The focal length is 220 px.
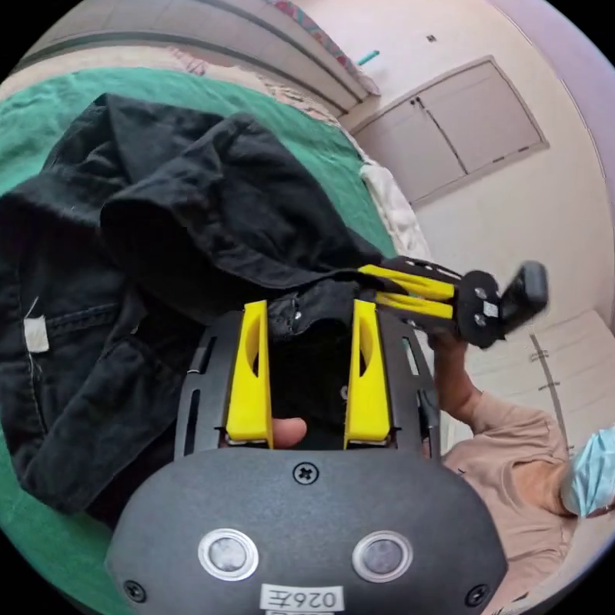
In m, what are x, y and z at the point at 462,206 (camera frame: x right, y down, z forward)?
(1.807, -1.190, 1.987)

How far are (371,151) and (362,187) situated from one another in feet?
6.810

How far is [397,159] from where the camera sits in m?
2.088

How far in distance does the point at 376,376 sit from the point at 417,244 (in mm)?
1018

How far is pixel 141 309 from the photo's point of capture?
157 mm

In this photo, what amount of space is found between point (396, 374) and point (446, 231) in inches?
113.44

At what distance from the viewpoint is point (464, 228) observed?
2092 mm

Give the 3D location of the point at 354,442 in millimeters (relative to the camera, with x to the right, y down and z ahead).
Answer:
(15, 45, 63)

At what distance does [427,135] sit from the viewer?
176.1 centimetres

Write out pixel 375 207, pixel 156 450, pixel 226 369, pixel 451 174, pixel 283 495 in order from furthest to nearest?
pixel 451 174 > pixel 375 207 > pixel 156 450 > pixel 226 369 > pixel 283 495

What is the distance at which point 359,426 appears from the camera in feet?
0.213

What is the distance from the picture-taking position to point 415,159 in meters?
1.991

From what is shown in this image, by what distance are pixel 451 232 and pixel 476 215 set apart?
0.388 metres

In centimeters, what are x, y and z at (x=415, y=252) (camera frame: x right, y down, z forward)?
(48.0, -24.9, 87.7)

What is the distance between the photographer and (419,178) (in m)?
2.085

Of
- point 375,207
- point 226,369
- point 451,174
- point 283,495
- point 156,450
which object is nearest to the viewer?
point 283,495

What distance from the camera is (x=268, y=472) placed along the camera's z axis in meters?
0.046

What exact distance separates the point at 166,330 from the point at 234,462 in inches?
6.77

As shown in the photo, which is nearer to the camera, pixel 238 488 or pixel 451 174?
pixel 238 488

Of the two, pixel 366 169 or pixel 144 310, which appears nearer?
pixel 144 310

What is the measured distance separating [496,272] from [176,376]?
10.404 feet

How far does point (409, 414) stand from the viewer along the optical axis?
0.067m

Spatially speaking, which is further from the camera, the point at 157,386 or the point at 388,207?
the point at 388,207
